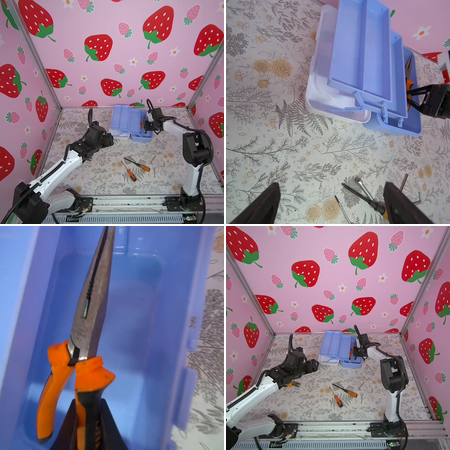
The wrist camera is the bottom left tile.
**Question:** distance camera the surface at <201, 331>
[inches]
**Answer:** 5.9

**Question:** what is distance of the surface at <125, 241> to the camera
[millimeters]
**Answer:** 151

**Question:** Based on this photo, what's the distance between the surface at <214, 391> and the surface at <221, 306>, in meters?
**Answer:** 0.080

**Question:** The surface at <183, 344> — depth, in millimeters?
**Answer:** 84

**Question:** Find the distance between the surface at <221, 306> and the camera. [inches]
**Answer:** 6.0

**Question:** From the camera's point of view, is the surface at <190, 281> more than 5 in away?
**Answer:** Nope

